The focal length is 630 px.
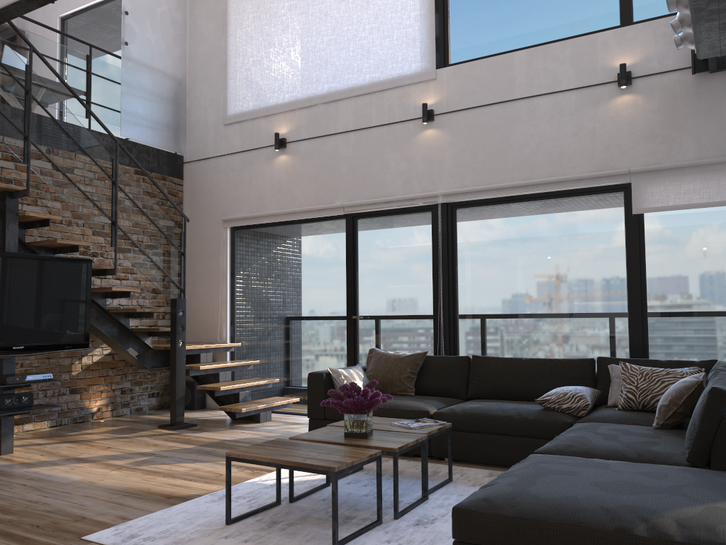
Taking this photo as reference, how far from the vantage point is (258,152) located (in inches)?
272

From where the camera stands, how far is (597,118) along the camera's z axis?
201 inches

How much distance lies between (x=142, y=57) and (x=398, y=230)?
11.5 feet

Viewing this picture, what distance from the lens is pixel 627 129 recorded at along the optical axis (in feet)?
16.3

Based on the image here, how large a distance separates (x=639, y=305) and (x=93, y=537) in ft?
13.4

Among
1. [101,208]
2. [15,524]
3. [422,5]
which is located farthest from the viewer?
[422,5]

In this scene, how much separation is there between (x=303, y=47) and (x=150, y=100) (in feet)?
6.01

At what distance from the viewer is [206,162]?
7289 mm

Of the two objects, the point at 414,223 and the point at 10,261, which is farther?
the point at 414,223

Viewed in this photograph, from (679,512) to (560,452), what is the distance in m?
1.05

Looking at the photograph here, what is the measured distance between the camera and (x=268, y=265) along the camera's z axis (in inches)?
270

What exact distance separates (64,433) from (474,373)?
12.0 feet

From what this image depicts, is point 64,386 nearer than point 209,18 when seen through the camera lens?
Yes

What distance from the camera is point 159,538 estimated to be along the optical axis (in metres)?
2.87

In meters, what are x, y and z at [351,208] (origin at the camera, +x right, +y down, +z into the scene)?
(-0.12, -0.73, 6.24)

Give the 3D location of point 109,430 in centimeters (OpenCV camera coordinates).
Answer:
(-232, 135, 575)

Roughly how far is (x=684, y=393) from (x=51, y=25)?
30.6 feet

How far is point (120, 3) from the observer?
8311 millimetres

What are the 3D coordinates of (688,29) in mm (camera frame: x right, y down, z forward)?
(1708, -1327, 3304)

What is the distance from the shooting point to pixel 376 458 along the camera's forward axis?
3.02 metres

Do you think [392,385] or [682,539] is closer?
[682,539]

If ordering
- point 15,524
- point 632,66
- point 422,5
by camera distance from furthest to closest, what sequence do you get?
point 422,5
point 632,66
point 15,524

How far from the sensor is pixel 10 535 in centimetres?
295
